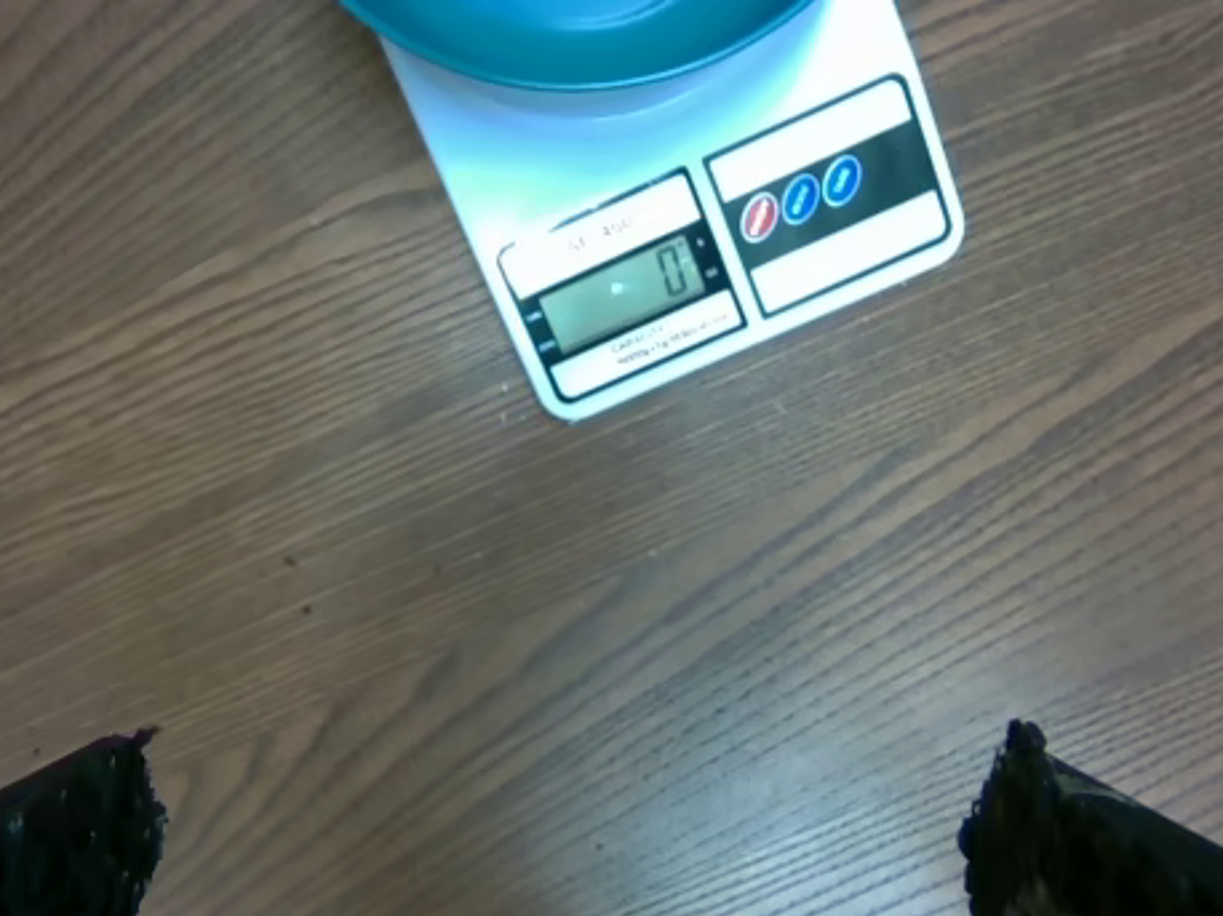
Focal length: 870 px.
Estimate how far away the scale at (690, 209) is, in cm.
27.5
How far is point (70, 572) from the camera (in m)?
0.322
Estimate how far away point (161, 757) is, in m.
0.331
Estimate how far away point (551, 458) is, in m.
0.312
